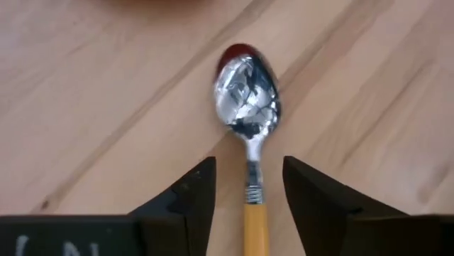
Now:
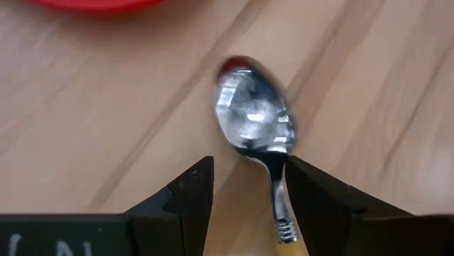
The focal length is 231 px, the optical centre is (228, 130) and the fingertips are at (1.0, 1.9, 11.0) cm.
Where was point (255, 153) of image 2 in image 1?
[242, 130]
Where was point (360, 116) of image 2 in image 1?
[335, 113]
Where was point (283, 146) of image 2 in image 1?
[266, 128]
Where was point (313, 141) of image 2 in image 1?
[292, 128]
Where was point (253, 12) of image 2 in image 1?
[261, 6]
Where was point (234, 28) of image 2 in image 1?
[241, 19]
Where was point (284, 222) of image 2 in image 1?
[254, 188]
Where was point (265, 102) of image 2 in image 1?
[259, 88]
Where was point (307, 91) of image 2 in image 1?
[295, 84]
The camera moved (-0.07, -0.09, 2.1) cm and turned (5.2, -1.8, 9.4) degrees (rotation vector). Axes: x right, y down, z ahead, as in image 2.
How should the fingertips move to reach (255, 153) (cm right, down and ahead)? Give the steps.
Match in image 1: (242, 130)
Lens distortion: small
Corrected for the turn = (242, 130) rotated by (-5.2, 1.8, -9.4) degrees = (251, 148)
Disparity in y = 148 - 153 = -5 px, too small to triangulate
Depth by eye ≈ 11.1 cm
Right of the camera = (x - centre x) * depth / focal length = (255 - 228) * 11.1 / 231 = 1.3 cm
Down from the camera = (y - centre y) * depth / focal length = (153 - 130) * 11.1 / 231 = 1.1 cm
Offset = (right, down, depth) - fingertips = (1.3, 1.1, 11.1) - (1.0, 1.9, 11.0) = (0.3, -0.8, 0.1) cm
Between the fingers? yes
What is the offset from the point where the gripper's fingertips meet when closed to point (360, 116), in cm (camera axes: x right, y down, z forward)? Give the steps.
Match in image 1: (335, 113)
Lens distortion: small
Corrected for the turn = (335, 113) rotated by (-5.2, 1.8, -9.4) degrees = (341, 116)
Disparity in x = 341 - 360 = -19 px
Pixels from centre = 341 - 228 = 113 px
Depth = (focal length * move right - pixels from centre * move ahead) / disparity = (231 * (-0.07) - 113 * 2.1) / (-19) = (-16.17 - 237.3) / (-19) = -253.47 / (-19) = 13.3 cm
Right of the camera = (x - centre x) * depth / focal length = (360 - 228) * 13.3 / 231 = 7.6 cm
Down from the camera = (y - centre y) * depth / focal length = (116 - 130) * 13.3 / 231 = -0.8 cm
Offset = (right, down, depth) - fingertips = (7.6, -0.8, 13.3) - (1.0, 1.9, 11.0) = (6.6, -2.7, 2.3) cm
Between the fingers? no
